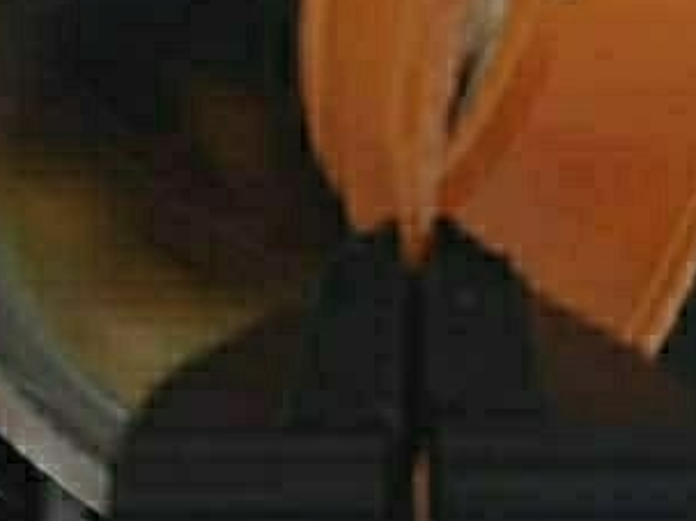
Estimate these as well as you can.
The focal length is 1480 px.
[INFO] the point at (x=281, y=260) camera distance: 0.383 m
[INFO] the point at (x=281, y=260) distance from the point at (x=141, y=200): 0.040 m
[INFO] the point at (x=83, y=416) observed depth: 0.344 m
[INFO] the point at (x=102, y=83) range from camera: 0.368 m
[INFO] measured depth of the point at (x=141, y=200): 0.367 m
